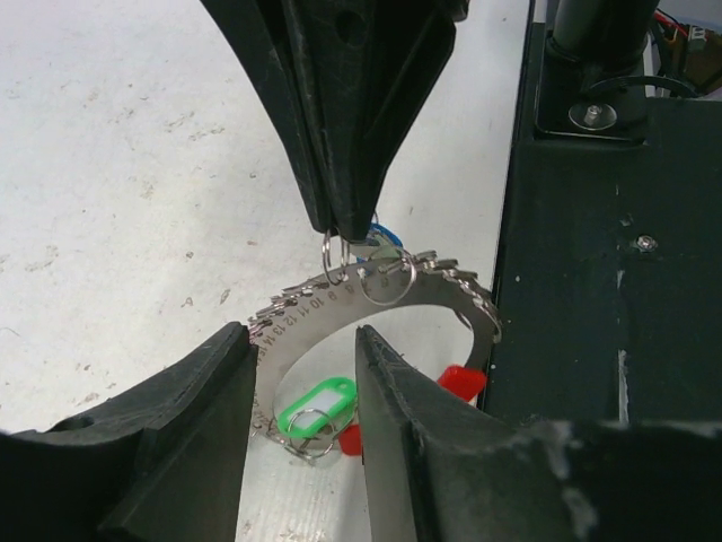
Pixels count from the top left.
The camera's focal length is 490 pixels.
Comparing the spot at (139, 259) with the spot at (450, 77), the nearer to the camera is the spot at (139, 259).
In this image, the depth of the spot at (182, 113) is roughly 40.4 centimetres.
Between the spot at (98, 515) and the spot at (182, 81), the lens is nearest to the spot at (98, 515).
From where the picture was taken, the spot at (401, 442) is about 6.4 centimetres away.
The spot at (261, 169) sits 35.8 centimetres from the camera.
